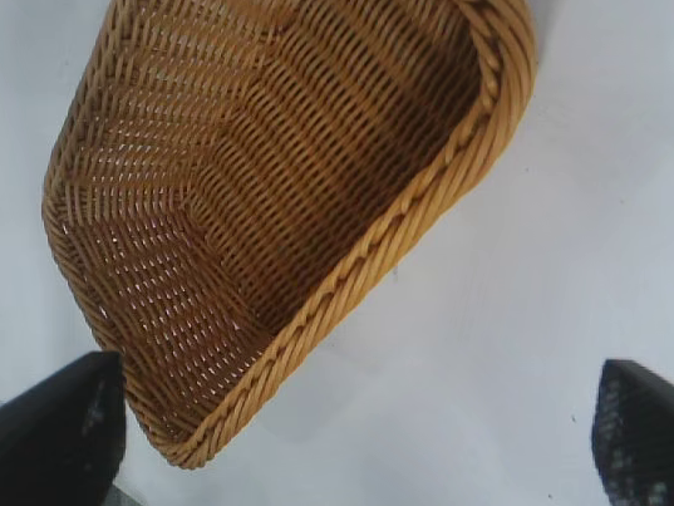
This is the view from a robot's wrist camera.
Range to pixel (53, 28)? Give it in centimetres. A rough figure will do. Estimated at 50 cm.
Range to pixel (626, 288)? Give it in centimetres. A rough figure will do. Estimated at 25 cm.
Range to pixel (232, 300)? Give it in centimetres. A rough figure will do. Estimated at 39 cm.
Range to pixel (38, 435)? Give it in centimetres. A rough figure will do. Estimated at 9 cm.
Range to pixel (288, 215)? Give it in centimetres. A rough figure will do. Estimated at 37 cm.
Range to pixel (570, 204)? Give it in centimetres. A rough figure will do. Estimated at 26 cm.
